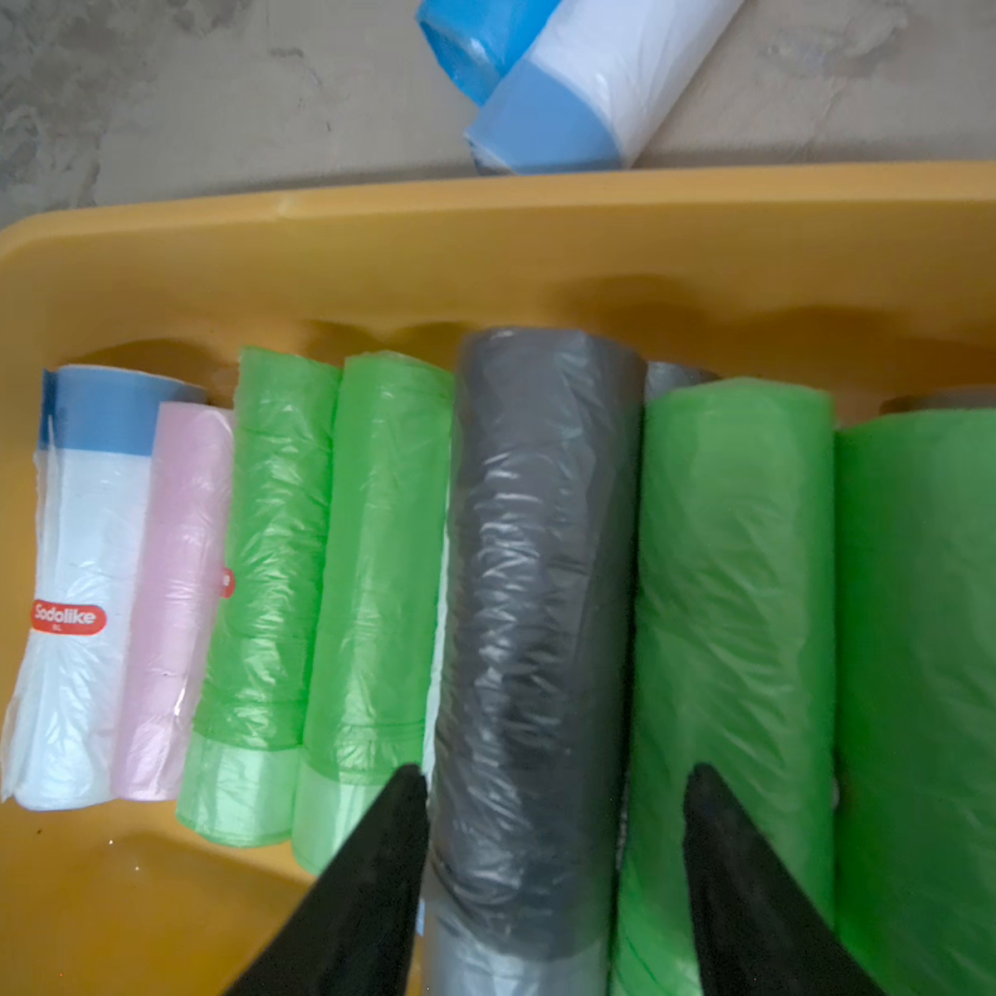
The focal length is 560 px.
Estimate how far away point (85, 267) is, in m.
0.186
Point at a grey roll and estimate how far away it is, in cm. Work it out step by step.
Pixel: (533, 561)
Edge pixels: (443, 659), (626, 670)
Apparent size = sqrt((626 - 443)^2 + (670 - 659)^2) = 183 px
Real size ≈ 4.1 cm
Distance = focal length * real size / apparent size = 560 * 4.1 / 183 = 12.5 cm
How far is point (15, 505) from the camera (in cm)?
20.5
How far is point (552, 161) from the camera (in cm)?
17.2
